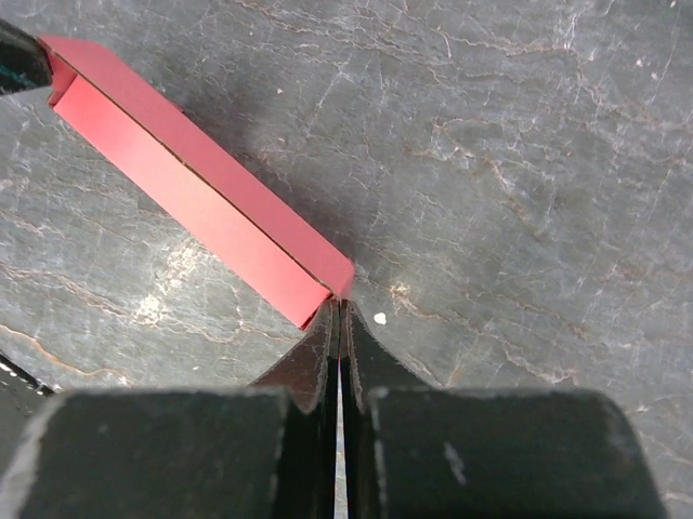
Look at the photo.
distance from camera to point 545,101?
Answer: 22.4 centimetres
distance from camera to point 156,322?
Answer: 24.1 centimetres
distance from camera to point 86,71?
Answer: 13.7 centimetres
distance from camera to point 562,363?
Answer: 23.6 centimetres
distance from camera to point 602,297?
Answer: 23.3 centimetres
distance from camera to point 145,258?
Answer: 23.8 centimetres
